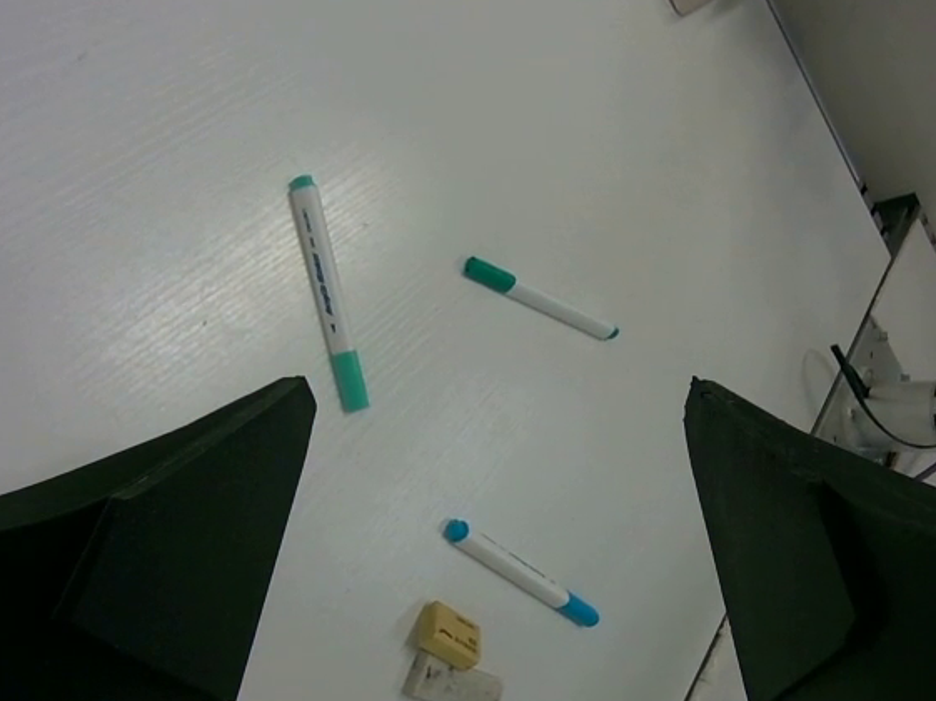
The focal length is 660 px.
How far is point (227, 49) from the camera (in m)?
0.32
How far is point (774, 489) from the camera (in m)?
0.10
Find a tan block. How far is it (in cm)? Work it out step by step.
Position in the image: (444, 631)
Edge pixels: (418, 619), (479, 653)
Span in the image = √((479 - 418)² + (653 - 619)²) = 70 px
Actual span ≈ 3.7 cm
Depth = focal length · actual span / span in the image = 660 · 3.7 / 70 = 34.9 cm
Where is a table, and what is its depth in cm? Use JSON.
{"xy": [182, 64], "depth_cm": 31.0}
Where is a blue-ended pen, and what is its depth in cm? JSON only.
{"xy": [518, 573], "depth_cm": 37.8}
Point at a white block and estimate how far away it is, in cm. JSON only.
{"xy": [451, 685], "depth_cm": 33.7}
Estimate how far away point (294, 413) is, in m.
0.14
